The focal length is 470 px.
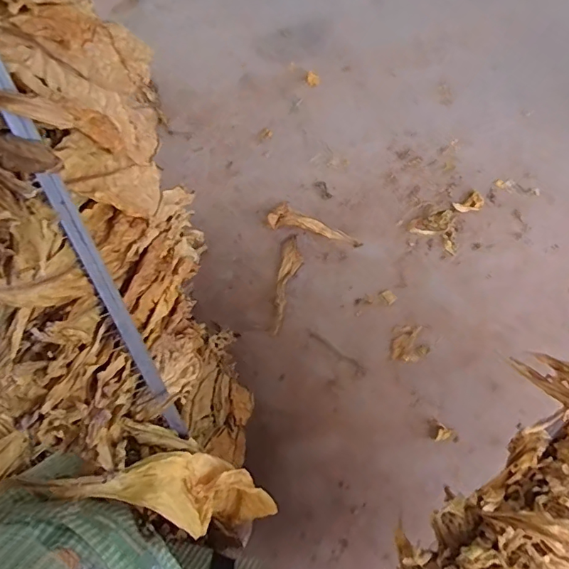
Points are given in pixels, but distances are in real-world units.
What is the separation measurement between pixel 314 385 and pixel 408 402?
0.839 feet

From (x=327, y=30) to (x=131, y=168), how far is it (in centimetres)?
150.4

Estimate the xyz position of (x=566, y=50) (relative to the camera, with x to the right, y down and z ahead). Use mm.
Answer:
(1036, -858, 1730)

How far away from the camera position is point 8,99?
0.336 meters

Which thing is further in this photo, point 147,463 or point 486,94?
point 486,94

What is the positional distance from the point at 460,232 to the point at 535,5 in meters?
1.127

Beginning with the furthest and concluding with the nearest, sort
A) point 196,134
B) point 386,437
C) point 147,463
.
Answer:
point 196,134, point 386,437, point 147,463

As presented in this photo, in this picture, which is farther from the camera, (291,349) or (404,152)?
(404,152)

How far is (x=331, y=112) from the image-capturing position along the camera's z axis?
5.276 feet

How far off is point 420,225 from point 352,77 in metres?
0.627

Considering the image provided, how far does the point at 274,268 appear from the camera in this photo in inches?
55.35

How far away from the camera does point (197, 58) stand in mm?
1667

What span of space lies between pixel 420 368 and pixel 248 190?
2.486 feet

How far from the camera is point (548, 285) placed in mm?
1363

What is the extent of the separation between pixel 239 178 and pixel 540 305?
3.231ft

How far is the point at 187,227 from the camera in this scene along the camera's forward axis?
88.2cm

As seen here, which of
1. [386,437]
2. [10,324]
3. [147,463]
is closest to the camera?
[10,324]

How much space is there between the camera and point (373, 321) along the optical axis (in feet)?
4.424

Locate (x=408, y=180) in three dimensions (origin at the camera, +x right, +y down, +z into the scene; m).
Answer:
(0.401, -0.336, 1.520)

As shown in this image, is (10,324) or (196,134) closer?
(10,324)

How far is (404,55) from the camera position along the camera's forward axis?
5.738 ft

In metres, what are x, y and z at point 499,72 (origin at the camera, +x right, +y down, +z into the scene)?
(0.785, -0.775, 1.719)

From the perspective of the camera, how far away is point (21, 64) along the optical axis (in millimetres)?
393
